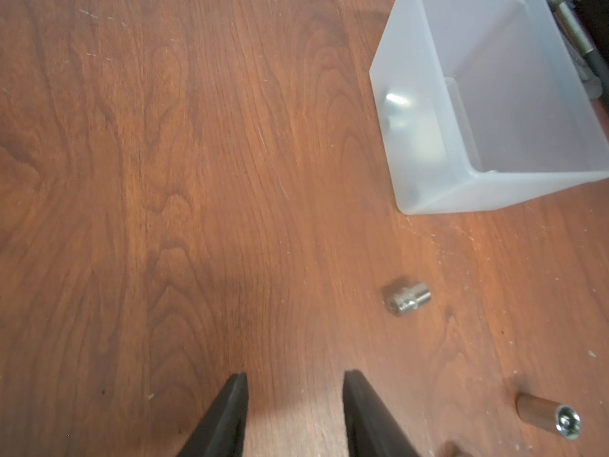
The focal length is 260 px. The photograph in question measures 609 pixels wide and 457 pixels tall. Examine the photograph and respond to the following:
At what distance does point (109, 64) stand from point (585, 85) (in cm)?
44.7

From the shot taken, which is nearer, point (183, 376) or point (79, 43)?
point (183, 376)

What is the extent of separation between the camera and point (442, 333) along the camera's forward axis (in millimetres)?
184

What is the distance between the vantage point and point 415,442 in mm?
160

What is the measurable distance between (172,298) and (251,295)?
0.046m

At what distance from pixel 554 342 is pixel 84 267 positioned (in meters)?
0.332

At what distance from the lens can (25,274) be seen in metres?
0.137

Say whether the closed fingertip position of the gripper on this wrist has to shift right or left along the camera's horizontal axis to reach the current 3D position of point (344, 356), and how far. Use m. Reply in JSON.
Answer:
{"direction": "right", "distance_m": 0.028}

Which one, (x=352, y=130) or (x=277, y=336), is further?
(x=352, y=130)

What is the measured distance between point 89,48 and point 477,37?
299 mm

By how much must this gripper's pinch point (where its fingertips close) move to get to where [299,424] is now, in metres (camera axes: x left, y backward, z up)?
(0.001, -0.052, -0.054)

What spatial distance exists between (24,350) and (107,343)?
3.8 centimetres

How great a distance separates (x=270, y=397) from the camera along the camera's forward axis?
14.7 cm

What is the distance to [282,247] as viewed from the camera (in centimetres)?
17.3

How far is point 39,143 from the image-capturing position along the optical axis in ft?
0.512

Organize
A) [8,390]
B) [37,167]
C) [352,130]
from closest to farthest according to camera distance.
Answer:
[8,390] → [37,167] → [352,130]

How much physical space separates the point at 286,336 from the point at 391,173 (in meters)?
0.138

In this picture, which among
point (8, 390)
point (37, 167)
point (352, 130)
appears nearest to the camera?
point (8, 390)

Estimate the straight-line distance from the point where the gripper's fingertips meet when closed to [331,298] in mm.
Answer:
80

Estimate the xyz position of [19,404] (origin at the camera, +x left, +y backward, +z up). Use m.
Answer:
(0.142, -0.122, -0.082)

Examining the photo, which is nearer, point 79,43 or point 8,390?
point 8,390

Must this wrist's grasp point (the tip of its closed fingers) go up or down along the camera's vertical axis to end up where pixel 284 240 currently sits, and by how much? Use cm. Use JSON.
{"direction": "up", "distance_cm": 4.4}

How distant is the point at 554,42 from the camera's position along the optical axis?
0.595 feet

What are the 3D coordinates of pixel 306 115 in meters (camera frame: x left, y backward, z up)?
(-0.002, -0.206, 0.084)

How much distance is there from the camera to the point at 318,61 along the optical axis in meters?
0.224

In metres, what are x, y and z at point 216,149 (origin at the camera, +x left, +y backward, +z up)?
(0.063, -0.181, 0.053)

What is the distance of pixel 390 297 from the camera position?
0.176 metres
